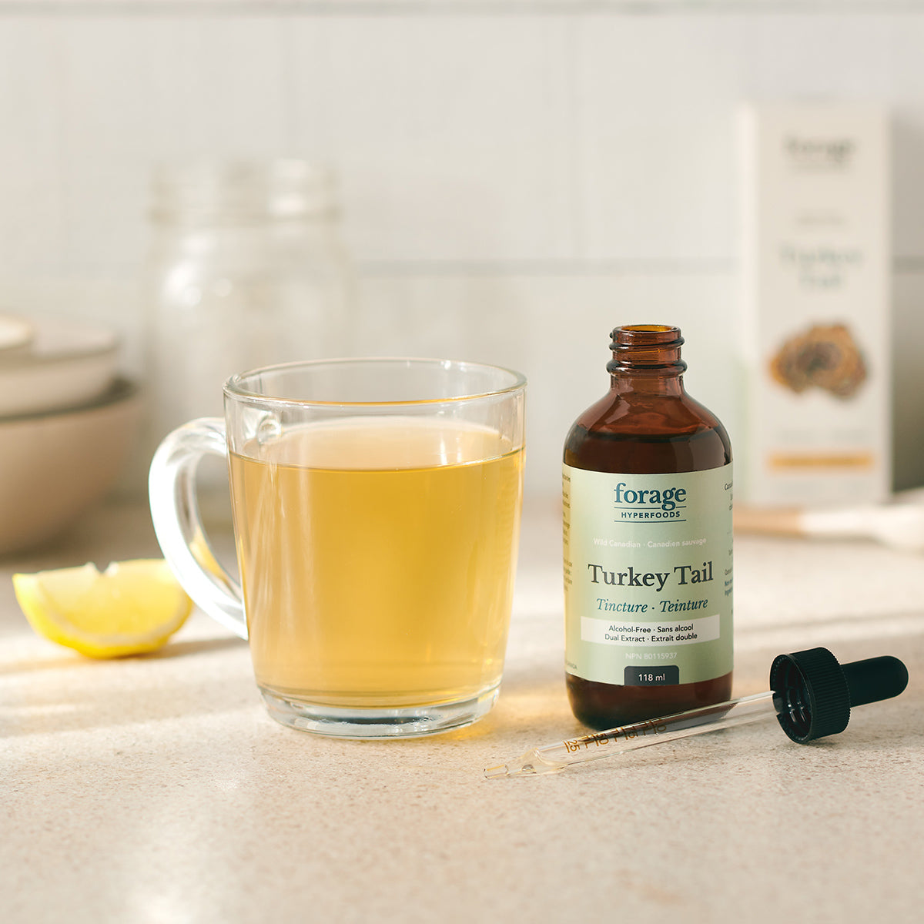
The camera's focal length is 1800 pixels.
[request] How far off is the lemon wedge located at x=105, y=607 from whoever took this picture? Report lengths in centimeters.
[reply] Looks like 58 cm.
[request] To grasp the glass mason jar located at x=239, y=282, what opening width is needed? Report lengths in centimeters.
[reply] My estimate is 9 cm.
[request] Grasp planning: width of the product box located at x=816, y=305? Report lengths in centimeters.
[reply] Best guess: 6 cm.
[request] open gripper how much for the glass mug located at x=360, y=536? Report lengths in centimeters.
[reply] About 11 cm, judging by the image.
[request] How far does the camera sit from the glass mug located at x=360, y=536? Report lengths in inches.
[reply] 19 in.
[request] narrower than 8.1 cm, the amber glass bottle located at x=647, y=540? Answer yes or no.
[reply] yes
